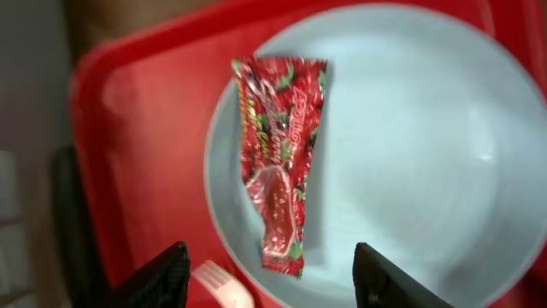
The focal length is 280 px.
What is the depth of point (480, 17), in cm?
14.8
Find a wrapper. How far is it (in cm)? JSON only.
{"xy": [278, 162], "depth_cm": 17.3}
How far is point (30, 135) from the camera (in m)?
0.20
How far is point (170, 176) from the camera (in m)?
0.21
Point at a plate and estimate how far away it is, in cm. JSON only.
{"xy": [410, 146], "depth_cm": 16.0}
